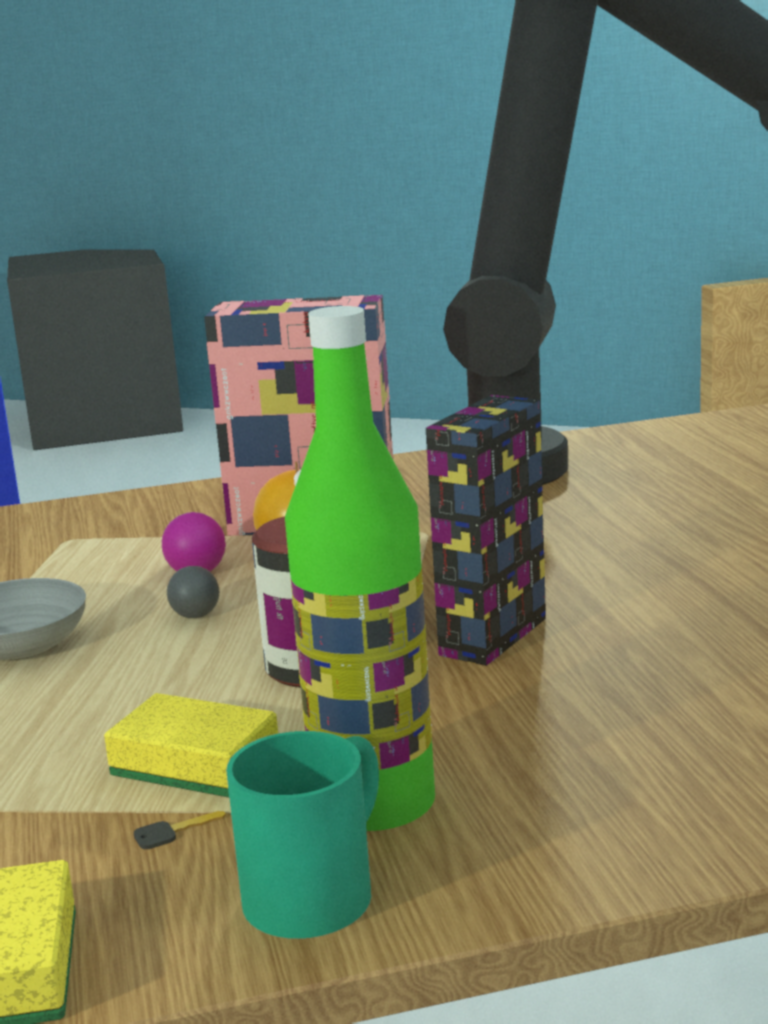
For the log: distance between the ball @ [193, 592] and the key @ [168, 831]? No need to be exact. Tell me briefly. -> Best guess: 0.3 m.
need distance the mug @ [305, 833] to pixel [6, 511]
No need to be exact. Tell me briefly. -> Close to 0.8 m.
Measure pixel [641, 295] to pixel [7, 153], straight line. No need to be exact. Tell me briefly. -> It's about 2.1 m.
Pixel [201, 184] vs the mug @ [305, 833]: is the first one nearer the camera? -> No
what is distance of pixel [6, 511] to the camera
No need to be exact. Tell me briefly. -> I'd estimate 1.4 m.
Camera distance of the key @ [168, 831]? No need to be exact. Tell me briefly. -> The depth is 0.8 m.
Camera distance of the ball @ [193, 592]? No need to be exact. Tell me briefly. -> Looks like 1.1 m.
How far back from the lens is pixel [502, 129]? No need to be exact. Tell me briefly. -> Approximately 1.3 m.
